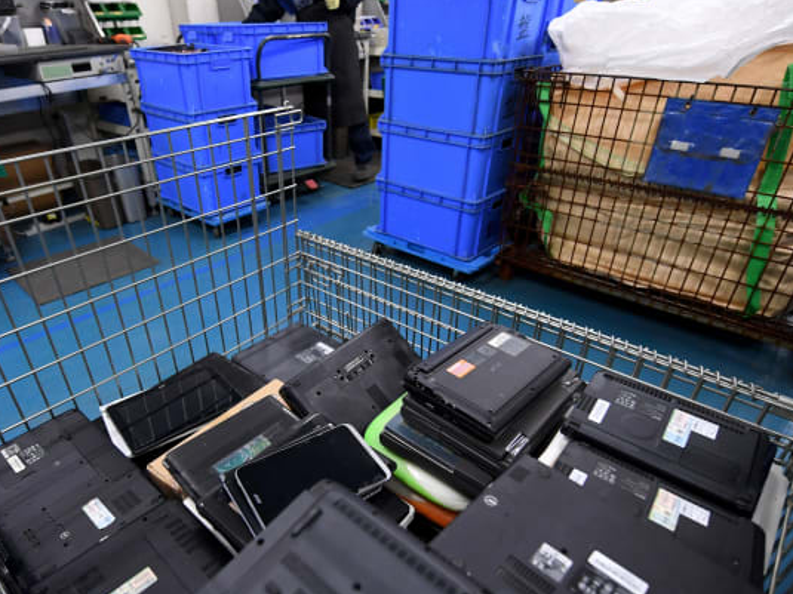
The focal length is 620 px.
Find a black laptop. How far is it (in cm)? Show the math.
Pixel: (675, 440)
Opposite edges: (580, 400), (765, 479)
Apparent span = sqrt((765 - 580)**2 + (479 - 400)**2) = 201 px
Real span ~ 35.0 cm
Distance from the camera = focal length * real span / apparent span = 620 * 35.0 / 201 = 108.0 cm
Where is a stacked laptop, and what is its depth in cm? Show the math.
Pixel: (480, 406)
Opposite edges: (393, 452), (568, 359)
Apparent span = sqrt((568 - 393)**2 + (452 - 359)**2) = 198 px
Real span ~ 36.6 cm
Distance from the camera = focal length * real span / apparent span = 620 * 36.6 / 198 = 114.6 cm
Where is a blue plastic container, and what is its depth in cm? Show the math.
Pixel: (469, 17)
Opposite edges: (390, 19), (546, 14)
Apparent span = sqrt((546 - 390)**2 + (19 - 14)**2) = 156 px
Real span ~ 51.4 cm
Distance from the camera = focal length * real span / apparent span = 620 * 51.4 / 156 = 204.3 cm
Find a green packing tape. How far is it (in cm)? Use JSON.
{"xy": [772, 178], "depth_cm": 173.2}
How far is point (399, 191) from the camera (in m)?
2.459
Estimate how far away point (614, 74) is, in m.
1.877
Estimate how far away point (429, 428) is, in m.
1.150
